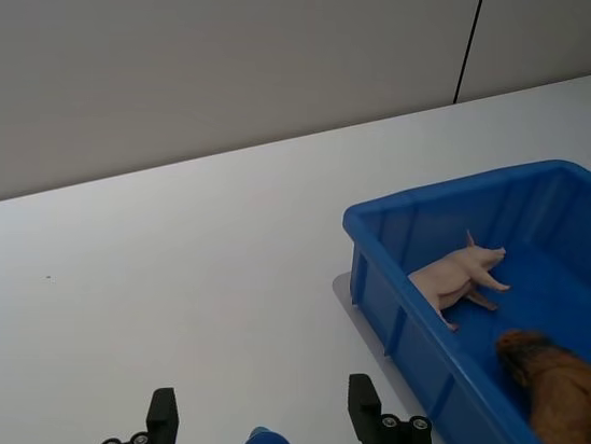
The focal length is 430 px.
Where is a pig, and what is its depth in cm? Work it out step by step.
Location: (458, 278)
Edge pixels: (449, 253), (487, 308)
Size in pixels = √((487 − 449)² + (308 − 253)²) = 67 px
Physical size ≈ 4.5 cm
Distance = focal length × physical size ÷ size in pixels = 430 × 4.5 ÷ 67 = 28.9 cm
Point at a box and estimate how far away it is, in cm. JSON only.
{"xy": [408, 323], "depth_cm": 23.3}
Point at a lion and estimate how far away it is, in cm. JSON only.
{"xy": [553, 399], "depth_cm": 21.1}
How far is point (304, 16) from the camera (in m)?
0.414
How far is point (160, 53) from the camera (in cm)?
38.9
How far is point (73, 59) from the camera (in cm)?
36.7
